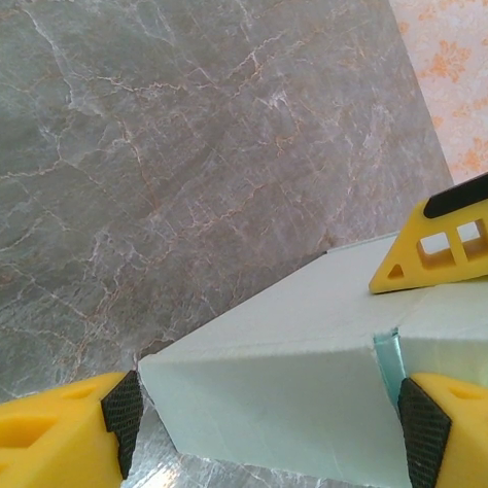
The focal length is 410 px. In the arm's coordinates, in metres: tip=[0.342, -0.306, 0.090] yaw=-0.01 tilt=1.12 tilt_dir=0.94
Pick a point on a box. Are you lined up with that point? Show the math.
Box: at (279, 344)
Where the gripper would land if lowered straight down: (101, 394)
Offset right in the picture ≈ 0.016 m
Offset up in the picture ≈ 0.013 m
Picture right, in the arm's axes = (cos(yaw), sin(yaw)) = (cos(-0.01), sin(-0.01)) = (1.000, -0.010)
Picture up, in the arm's axes = (-sin(yaw), cos(yaw)) = (0.010, 1.000)
Move = offset right · picture right + offset up · picture up = 0.016 · (1.000, -0.010) + 0.013 · (0.010, 1.000) = (0.016, 0.013) m
Goal = tip + move = (0.342, -0.306) + (0.016, 0.013) = (0.358, -0.293) m
Distance to move = √(0.016² + 0.013²) = 0.021 m
Lined up (within 0.02 m)? 0.021 ≥ 0.02, so no
